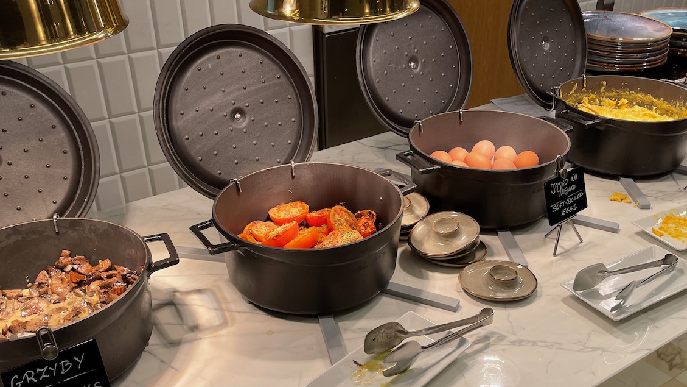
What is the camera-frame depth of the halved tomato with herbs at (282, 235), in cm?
127.8
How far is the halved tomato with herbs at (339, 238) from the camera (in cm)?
124.1
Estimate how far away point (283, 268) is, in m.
1.205
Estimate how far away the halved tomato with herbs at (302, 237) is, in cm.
125.8
